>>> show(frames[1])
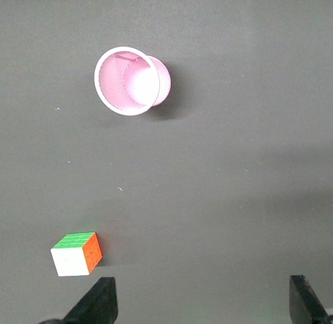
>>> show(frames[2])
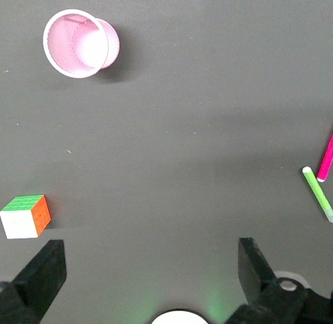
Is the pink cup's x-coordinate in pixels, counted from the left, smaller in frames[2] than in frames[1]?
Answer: yes
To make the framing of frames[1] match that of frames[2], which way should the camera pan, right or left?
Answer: right
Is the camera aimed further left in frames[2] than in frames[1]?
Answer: no
